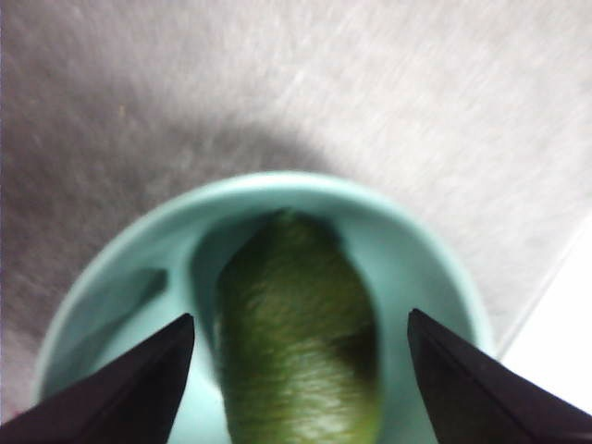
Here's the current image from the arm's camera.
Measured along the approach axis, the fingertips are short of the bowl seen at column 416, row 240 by one centimetre.
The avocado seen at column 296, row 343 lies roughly one centimetre from the fingertips.
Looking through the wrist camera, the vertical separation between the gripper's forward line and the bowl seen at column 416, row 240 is two centimetres up.
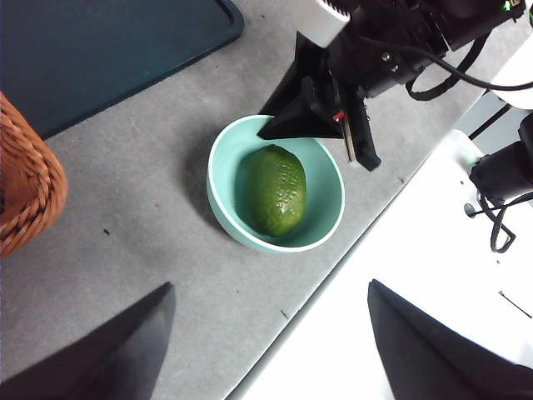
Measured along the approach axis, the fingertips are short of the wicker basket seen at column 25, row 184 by twelve centimetres.
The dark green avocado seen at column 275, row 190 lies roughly nineteen centimetres from the fingertips.
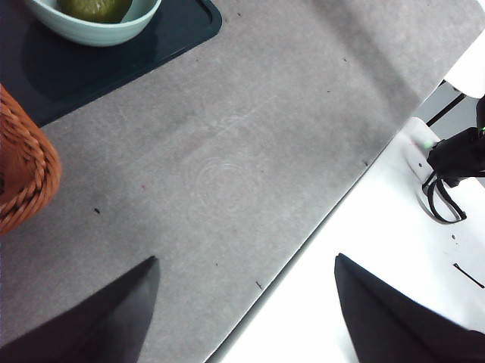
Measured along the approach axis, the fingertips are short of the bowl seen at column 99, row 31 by twenty-one centimetres.
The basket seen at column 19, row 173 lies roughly twenty centimetres from the fingertips.
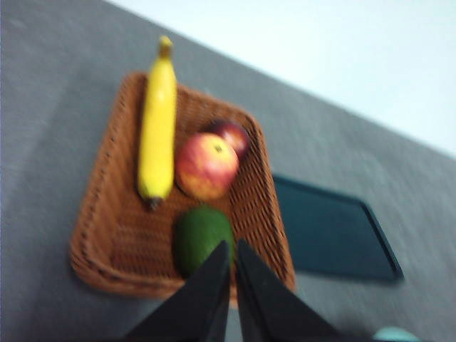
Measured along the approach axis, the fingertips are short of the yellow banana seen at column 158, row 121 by twenty-six centimetres.
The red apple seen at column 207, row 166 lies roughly twenty-three centimetres from the fingertips.
